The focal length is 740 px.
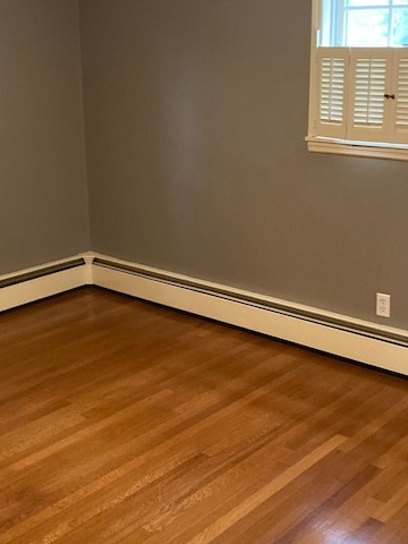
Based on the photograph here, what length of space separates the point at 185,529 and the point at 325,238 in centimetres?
174

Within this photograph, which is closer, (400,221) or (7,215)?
(400,221)

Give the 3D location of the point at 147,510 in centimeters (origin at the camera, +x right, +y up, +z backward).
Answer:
(-20, -83, -263)

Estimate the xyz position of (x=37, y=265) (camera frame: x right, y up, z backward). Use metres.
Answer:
(-1.05, 0.04, -4.69)

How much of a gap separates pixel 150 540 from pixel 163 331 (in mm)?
1813

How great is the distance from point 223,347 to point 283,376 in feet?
1.52

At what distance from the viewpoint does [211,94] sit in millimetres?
4021

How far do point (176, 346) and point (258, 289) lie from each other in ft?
1.81

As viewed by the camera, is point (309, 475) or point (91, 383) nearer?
point (309, 475)

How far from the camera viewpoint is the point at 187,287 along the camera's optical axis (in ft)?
14.5

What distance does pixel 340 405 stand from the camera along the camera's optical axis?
3348 mm

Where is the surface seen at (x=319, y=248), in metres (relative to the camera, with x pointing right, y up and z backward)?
(0.59, 0.12, -3.80)

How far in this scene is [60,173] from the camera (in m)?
4.68

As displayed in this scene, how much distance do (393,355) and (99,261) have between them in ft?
6.95

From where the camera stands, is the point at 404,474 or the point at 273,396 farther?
the point at 273,396

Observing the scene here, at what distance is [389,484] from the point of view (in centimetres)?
277

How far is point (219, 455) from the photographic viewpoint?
2.96 metres

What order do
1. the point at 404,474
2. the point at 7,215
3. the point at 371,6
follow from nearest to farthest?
the point at 404,474 < the point at 371,6 < the point at 7,215

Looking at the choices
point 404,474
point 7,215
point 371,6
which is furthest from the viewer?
point 7,215

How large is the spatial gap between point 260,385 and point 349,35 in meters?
1.72

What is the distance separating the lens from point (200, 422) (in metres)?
3.22

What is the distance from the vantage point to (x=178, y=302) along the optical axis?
4477 mm

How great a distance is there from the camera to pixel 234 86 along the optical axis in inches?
154
